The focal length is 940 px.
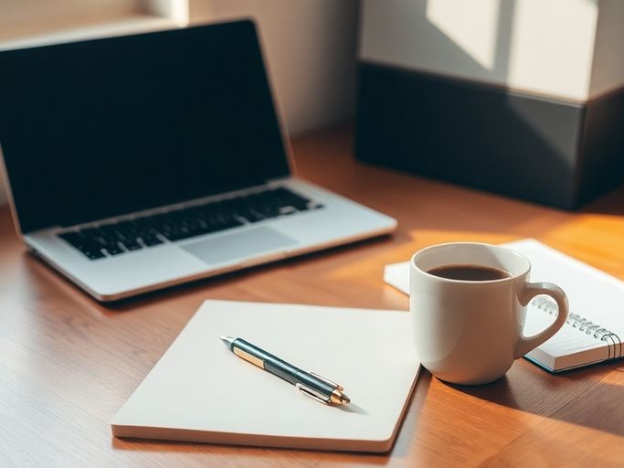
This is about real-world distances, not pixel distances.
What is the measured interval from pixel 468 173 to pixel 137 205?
17.4 inches

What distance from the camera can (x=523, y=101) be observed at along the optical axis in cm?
117

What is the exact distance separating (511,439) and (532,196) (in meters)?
0.56

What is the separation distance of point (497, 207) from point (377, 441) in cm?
57

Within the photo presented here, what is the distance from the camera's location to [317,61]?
1.50m

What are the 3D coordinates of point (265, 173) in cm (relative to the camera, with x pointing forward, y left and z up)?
(120, 6, 8)

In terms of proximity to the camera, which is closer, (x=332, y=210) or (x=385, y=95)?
(x=332, y=210)

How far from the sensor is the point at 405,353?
0.80 metres

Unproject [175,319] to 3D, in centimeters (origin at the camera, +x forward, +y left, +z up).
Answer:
(88, 13, -8)

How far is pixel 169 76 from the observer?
113 cm

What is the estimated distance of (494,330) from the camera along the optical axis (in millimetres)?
720

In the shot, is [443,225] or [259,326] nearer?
[259,326]

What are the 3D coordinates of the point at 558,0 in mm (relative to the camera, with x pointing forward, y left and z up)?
(1114, -294, 278)

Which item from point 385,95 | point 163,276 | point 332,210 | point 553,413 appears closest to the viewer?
point 553,413

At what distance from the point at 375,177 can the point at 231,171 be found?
0.74ft

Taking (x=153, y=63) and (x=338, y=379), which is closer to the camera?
(x=338, y=379)

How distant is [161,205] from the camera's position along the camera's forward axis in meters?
1.11

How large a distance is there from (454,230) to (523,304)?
38 centimetres

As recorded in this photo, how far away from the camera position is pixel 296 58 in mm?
1468

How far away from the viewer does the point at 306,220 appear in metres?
1.08

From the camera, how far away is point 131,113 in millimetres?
1101

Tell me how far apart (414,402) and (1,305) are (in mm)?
419

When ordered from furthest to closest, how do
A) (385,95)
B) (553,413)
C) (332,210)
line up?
(385,95) > (332,210) > (553,413)
